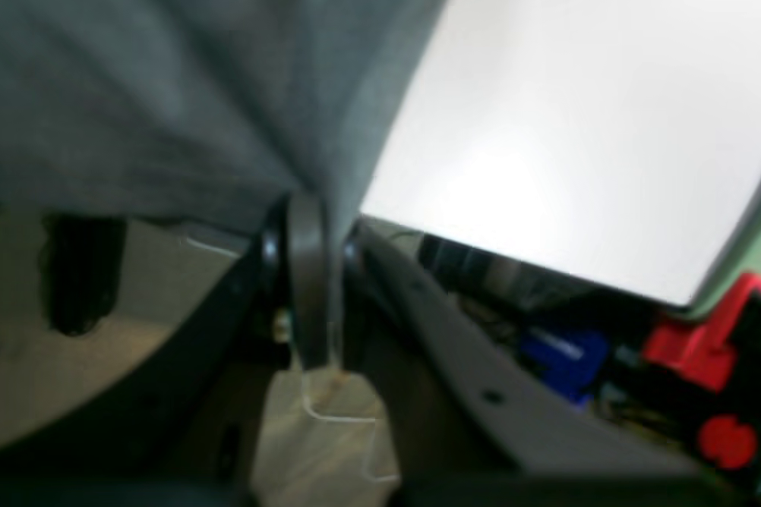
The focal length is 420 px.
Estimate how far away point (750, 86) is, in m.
0.156
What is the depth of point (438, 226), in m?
0.150
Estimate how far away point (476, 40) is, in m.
0.130
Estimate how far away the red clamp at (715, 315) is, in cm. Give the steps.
True size ≈ 5.4 cm
Opposite edges: (678, 375), (742, 273)
Size in the image = √((742 - 678)² + (375 - 273)²) = 120 px
Depth = focal length · true size / size in the image = 420 · 5.4 / 120 = 18.9 cm
